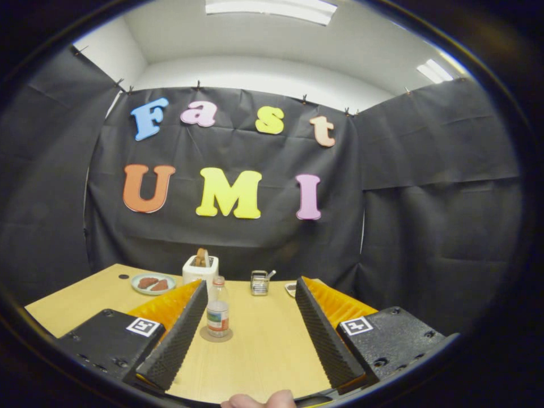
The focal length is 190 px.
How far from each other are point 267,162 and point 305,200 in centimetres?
33.4

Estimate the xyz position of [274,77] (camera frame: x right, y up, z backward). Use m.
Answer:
(0.067, 1.292, -1.282)

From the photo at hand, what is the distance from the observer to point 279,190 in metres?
1.036

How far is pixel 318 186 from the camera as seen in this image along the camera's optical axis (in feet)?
3.569

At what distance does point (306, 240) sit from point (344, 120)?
1110 millimetres

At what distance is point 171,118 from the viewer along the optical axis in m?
0.983

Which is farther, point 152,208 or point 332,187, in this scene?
point 332,187

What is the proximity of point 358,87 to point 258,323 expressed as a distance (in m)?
2.401

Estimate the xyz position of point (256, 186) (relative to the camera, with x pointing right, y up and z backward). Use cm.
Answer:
(-8.1, 11.3, -101.7)

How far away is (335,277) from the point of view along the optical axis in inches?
40.46

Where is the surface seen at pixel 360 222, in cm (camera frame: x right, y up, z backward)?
(58.5, -13.2, -112.7)

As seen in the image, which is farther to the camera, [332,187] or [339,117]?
[339,117]

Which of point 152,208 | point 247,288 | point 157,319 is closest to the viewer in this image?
point 157,319

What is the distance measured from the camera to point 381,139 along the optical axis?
3.470ft

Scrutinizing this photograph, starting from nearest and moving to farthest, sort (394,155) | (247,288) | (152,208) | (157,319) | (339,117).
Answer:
(157,319) < (247,288) < (152,208) < (394,155) < (339,117)

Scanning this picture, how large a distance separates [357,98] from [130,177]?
2.096 meters

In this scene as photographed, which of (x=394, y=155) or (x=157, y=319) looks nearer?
(x=157, y=319)

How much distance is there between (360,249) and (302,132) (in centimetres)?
96.8

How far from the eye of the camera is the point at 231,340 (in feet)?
1.204

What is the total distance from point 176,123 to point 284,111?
748 mm

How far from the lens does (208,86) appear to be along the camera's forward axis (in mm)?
1088

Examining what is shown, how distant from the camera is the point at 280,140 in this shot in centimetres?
112.3

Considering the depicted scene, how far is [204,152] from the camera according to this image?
0.992 meters
